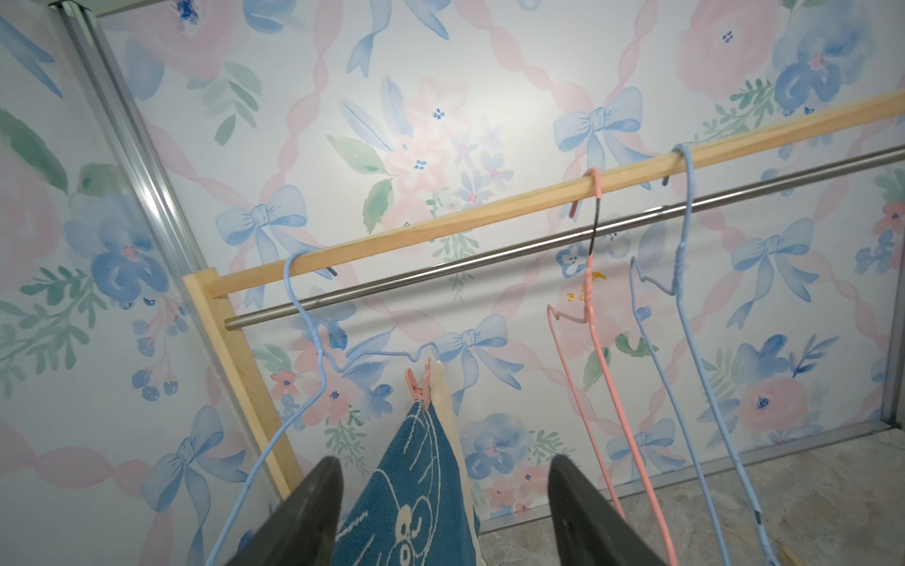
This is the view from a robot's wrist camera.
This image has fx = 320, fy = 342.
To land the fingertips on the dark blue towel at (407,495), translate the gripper 0.039 m to the left, 0.234 m down and 0.137 m forward.
